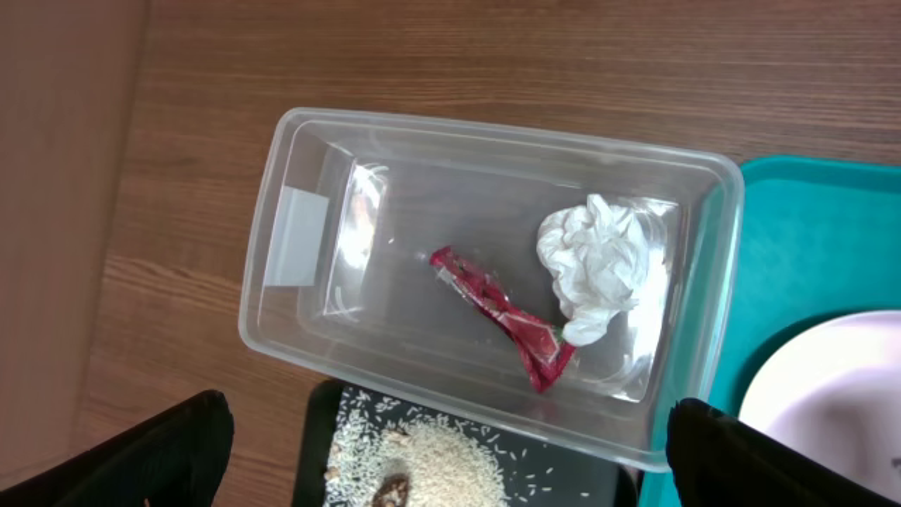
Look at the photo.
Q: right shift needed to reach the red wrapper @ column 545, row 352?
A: Yes.
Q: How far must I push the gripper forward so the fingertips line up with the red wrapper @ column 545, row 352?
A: Roughly 21.4 cm.
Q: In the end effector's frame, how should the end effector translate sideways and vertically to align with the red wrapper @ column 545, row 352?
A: 7.2 cm to the right / 15.1 cm down.
